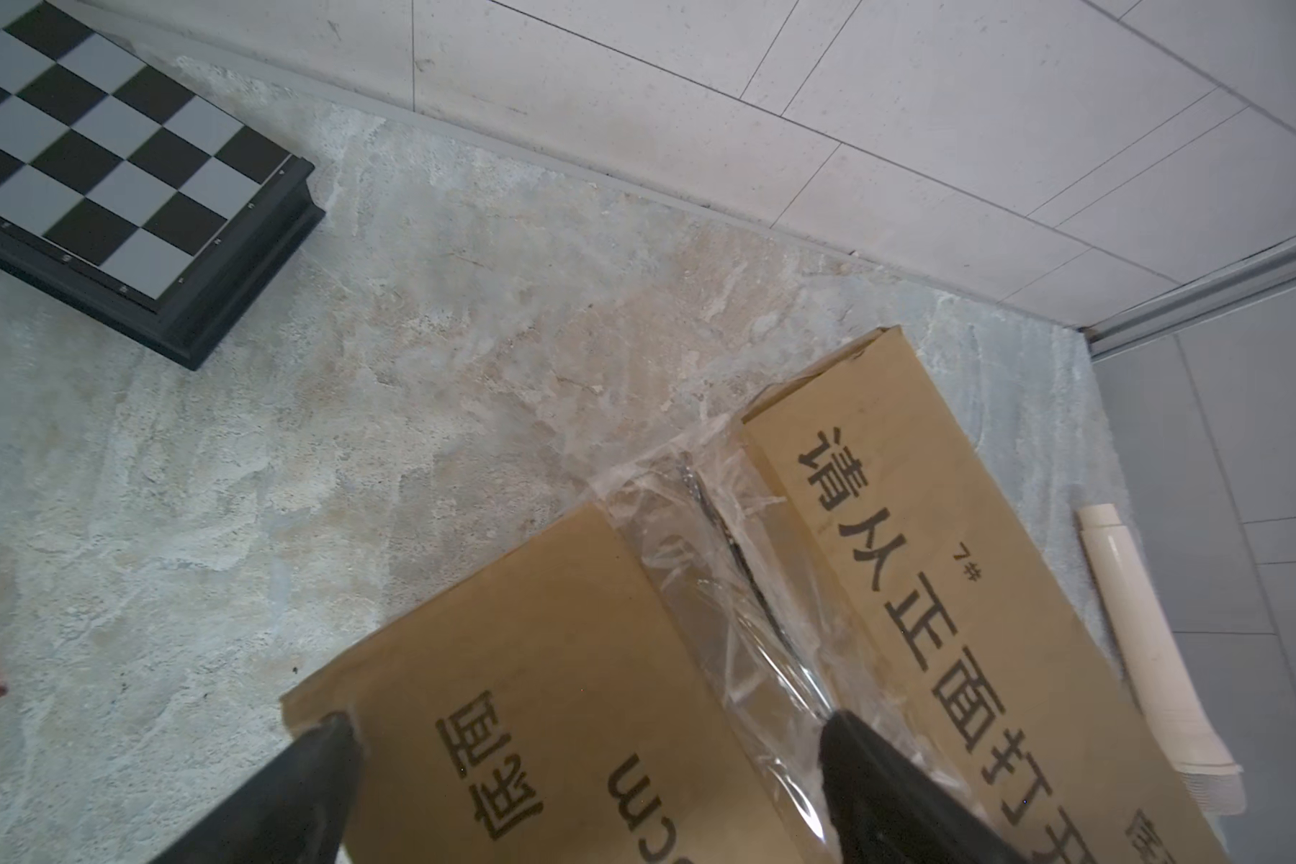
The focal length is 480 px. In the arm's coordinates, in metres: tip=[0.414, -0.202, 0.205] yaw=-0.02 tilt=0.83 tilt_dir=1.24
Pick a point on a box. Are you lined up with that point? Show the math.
Box: pixel (967, 598)
Spot straight below the gripper: (570, 731)
Offset right in the picture ≈ 0.122 m
Offset up in the picture ≈ 0.026 m
Picture right, in the arm's axes = (cos(yaw), sin(yaw)) = (cos(-0.02), sin(-0.02)) = (1.000, -0.020)
Picture up, in the arm's axes = (-sin(yaw), cos(yaw)) = (0.020, 1.000)
Move = offset right * picture right + offset up * picture up = 0.122 * (1.000, -0.020) + 0.026 * (0.020, 1.000) = (0.123, 0.024) m
Target = tip + move = (0.414, -0.202) + (0.123, 0.024) = (0.537, -0.178) m
Distance to move = sqrt(0.123^2 + 0.024^2) = 0.125 m
Lined up (within 0.02 m)? 0.125 >= 0.02, so no
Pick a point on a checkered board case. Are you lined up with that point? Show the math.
Checkered board case: pixel (90, 171)
Spot straight below the gripper: (570, 731)
Offset right in the picture ≈ -0.208 m
Offset up in the picture ≈ 0.229 m
Picture right, in the arm's axes = (cos(yaw), sin(yaw)) = (cos(-0.02), sin(-0.02)) = (1.000, -0.020)
Picture up, in the arm's axes = (-sin(yaw), cos(yaw)) = (0.020, 1.000)
Move = offset right * picture right + offset up * picture up = -0.208 * (1.000, -0.020) + 0.229 * (0.020, 1.000) = (-0.203, 0.233) m
Target = tip + move = (0.414, -0.202) + (-0.203, 0.233) = (0.211, 0.031) m
Distance to move = sqrt((-0.203)^2 + 0.233^2) = 0.309 m
Lined up (within 0.02 m)? 0.309 >= 0.02, so no
